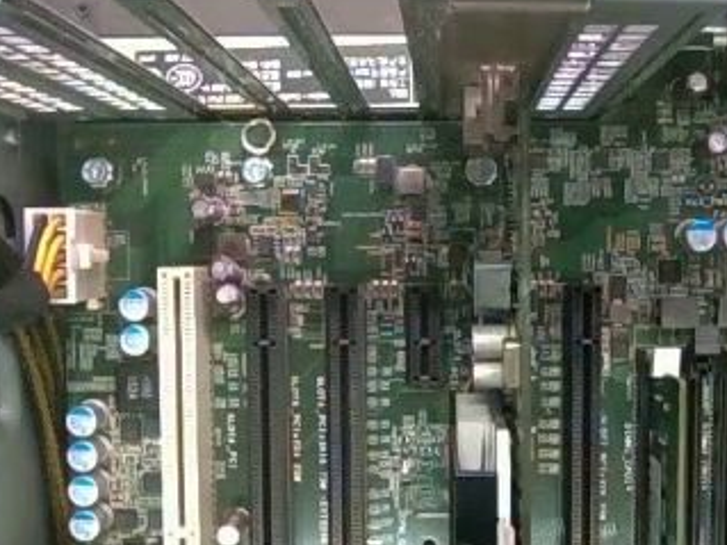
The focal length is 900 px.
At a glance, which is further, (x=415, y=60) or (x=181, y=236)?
(x=181, y=236)

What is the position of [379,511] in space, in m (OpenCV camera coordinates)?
(0.004, 0.063, 0.236)

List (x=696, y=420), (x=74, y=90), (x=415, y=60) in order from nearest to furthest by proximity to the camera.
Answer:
(x=415, y=60)
(x=74, y=90)
(x=696, y=420)

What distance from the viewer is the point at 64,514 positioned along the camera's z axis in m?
0.240

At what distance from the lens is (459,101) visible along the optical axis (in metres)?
0.202

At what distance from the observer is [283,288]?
0.237 m

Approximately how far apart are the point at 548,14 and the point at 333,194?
4.38 inches

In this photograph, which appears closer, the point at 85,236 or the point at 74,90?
the point at 74,90

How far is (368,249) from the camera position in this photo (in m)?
0.236

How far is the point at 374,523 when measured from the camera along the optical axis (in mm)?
236

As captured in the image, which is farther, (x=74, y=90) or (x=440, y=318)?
(x=440, y=318)

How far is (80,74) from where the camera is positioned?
186 mm

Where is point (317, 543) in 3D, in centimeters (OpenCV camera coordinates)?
(-1.2, 7.2, 23.7)

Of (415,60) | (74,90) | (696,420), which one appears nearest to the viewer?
(415,60)

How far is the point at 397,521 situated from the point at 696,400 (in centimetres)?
8.4

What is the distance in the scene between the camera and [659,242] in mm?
228

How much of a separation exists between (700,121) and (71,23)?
153 millimetres

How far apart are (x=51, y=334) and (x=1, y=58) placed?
8.6cm

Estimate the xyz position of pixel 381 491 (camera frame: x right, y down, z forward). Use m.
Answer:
(0.005, 0.058, 0.236)

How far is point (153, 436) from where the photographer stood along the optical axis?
24.0cm

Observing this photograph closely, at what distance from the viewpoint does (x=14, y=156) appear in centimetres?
23.4

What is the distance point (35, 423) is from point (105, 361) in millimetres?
24

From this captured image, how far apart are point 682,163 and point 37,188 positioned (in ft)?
0.549
